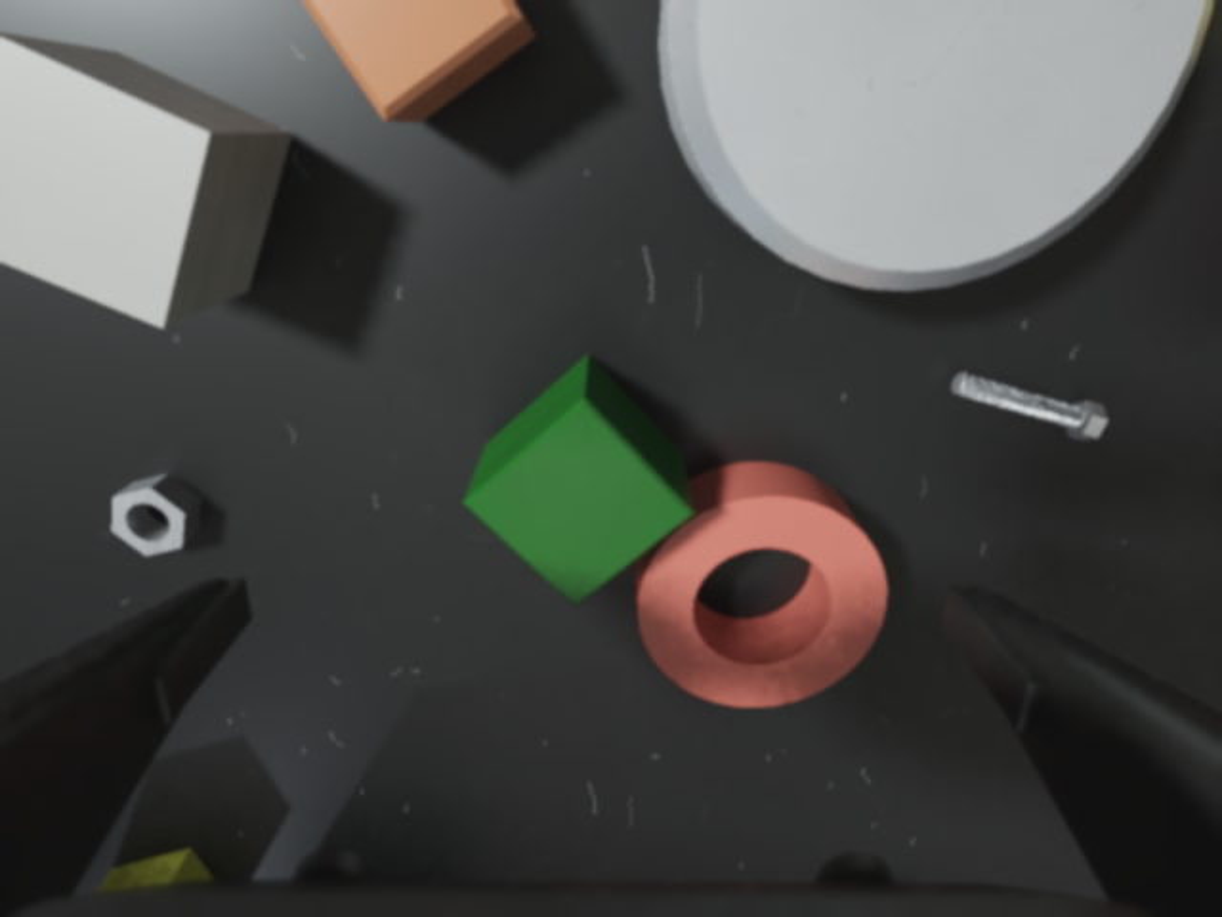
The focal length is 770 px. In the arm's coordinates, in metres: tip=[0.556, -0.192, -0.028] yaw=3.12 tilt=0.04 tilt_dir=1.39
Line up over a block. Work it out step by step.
Block: at (581, 482)
Spot straight below the gripper: (601, 493)
Offset right in the image ~ -0.004 m
Offset up in the image ~ 0.002 m
Image right, in the arm's axes = (cos(yaw), sin(yaw)) = (cos(3.12), sin(3.12)) = (-1.000, 0.022)
Image up, in the arm's axes = (-sin(yaw), cos(yaw)) = (-0.022, -1.000)
Move = offset right * image right + offset up * image up = -0.004 * (-1.000, 0.022) + 0.002 * (-0.022, -1.000) = (0.004, -0.002) m
Goal = tip + move = (0.556, -0.192) + (0.004, -0.002) = (0.560, -0.194) m
Length of the move = sqrt(0.004**2 + (-0.002)**2) = 0.004 m
Already lined up (within 0.02 m)? 0.004 < 0.02, so yes
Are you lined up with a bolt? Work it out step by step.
Bolt: at (1066, 415)
Spot straight below the gripper: (601, 493)
Offset right in the image ~ 0.105 m
Offset up in the image ~ 0.008 m
Image right, in the arm's axes = (cos(yaw), sin(yaw)) = (cos(3.12), sin(3.12)) = (-1.000, 0.022)
Image up, in the arm's axes = (-sin(yaw), cos(yaw)) = (-0.022, -1.000)
Move = offset right * image right + offset up * image up = 0.105 * (-1.000, 0.022) + 0.008 * (-0.022, -1.000) = (-0.105, -0.006) m
Goal = tip + move = (0.556, -0.192) + (-0.105, -0.006) = (0.451, -0.198) m
Length of the move = sqrt((-0.105)**2 + (-0.006)**2) = 0.105 m
Lined up (within 0.02 m)? 0.105 >= 0.02, so no
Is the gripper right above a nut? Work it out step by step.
Nut: at (146, 526)
Spot straight below the gripper: (601, 493)
Offset right in the image ~ -0.109 m
Offset up in the image ~ -0.024 m
Image right, in the arm's axes = (cos(yaw), sin(yaw)) = (cos(3.12), sin(3.12)) = (-1.000, 0.022)
Image up, in the arm's axes = (-sin(yaw), cos(yaw)) = (-0.022, -1.000)
Move = offset right * image right + offset up * image up = -0.109 * (-1.000, 0.022) + (-0.024) * (-0.022, -1.000) = (0.110, 0.022) m
Goal = tip + move = (0.556, -0.192) + (0.110, 0.022) = (0.666, -0.170) m
Length of the move = sqrt(0.110**2 + 0.022**2) = 0.112 m
Lined up (within 0.02 m)? 0.112 >= 0.02, so no
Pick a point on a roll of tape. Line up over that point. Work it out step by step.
Roll of tape: at (783, 637)
Spot straight below the gripper: (601, 493)
Offset right in the image ~ 0.046 m
Offset up in the image ~ -0.049 m
Image right, in the arm's axes = (cos(yaw), sin(yaw)) = (cos(3.12), sin(3.12)) = (-1.000, 0.022)
Image up, in the arm's axes = (-sin(yaw), cos(yaw)) = (-0.022, -1.000)
Move = offset right * image right + offset up * image up = 0.046 * (-1.000, 0.022) + (-0.049) * (-0.022, -1.000) = (-0.045, 0.050) m
Goal = tip + move = (0.556, -0.192) + (-0.045, 0.050) = (0.511, -0.142) m
Length of the move = sqrt((-0.045)**2 + 0.050**2) = 0.067 m
Already lined up (within 0.02 m)? 0.067 >= 0.02, so no
